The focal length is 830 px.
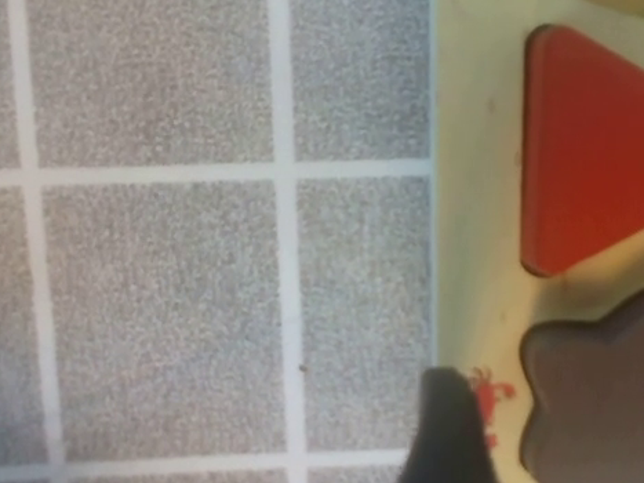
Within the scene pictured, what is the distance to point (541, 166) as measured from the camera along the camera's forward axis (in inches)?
4.72

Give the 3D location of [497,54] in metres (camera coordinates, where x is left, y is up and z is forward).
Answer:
(-0.026, 0.027, 0.123)

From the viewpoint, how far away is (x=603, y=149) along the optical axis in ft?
0.390

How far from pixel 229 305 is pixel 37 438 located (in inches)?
1.49

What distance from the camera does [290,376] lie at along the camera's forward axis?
13.4 cm

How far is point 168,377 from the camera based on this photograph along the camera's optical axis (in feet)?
0.440

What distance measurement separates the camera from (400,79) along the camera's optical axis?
12.8 centimetres

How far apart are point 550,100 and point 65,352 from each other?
0.274 ft

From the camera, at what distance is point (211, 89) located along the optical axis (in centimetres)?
12.8

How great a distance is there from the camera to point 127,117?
0.129 metres

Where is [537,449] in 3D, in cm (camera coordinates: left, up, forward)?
(-3.3, -3.2, 12.6)

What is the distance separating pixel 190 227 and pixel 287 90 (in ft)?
0.085

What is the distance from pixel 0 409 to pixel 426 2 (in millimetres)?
92

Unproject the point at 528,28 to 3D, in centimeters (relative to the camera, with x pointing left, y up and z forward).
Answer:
(-3.0, 3.1, 12.3)

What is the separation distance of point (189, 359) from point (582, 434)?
0.062 meters

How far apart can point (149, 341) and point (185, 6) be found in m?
0.052

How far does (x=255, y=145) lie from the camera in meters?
0.130

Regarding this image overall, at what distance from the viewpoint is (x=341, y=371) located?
13.4cm
